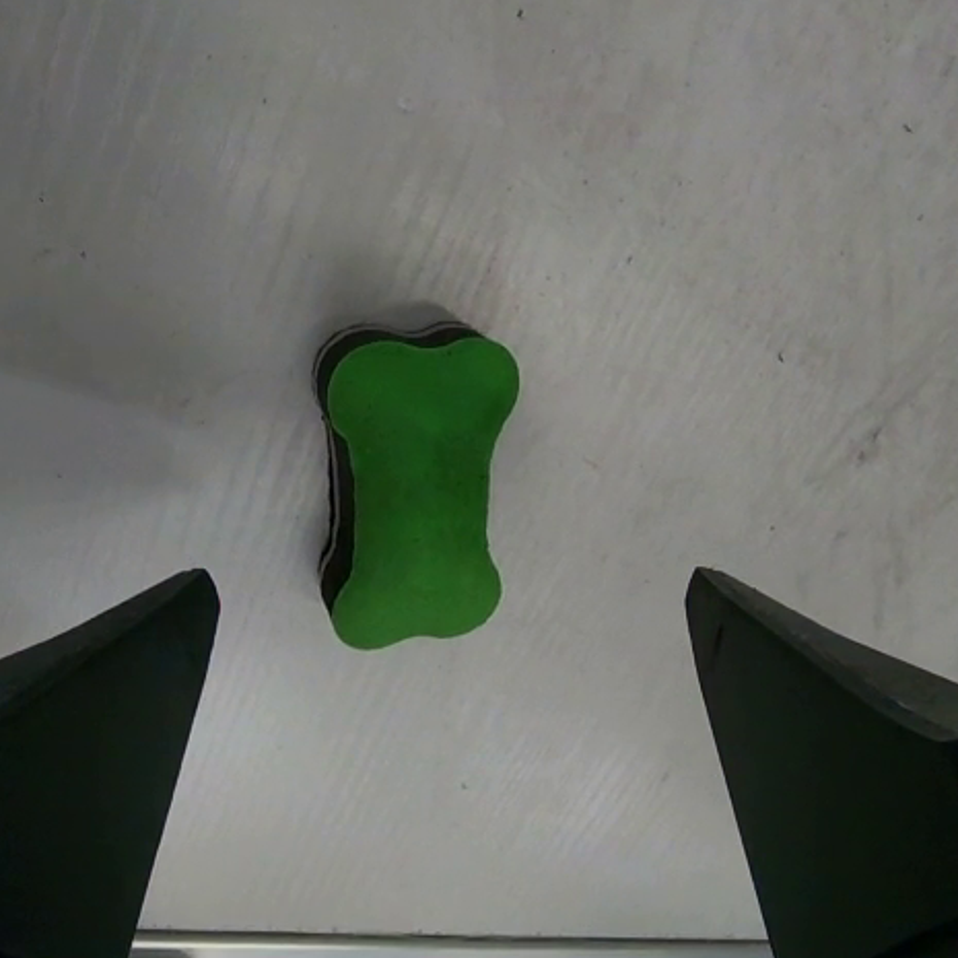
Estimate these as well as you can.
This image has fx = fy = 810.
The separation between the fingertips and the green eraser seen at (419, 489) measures 1.0 inches.
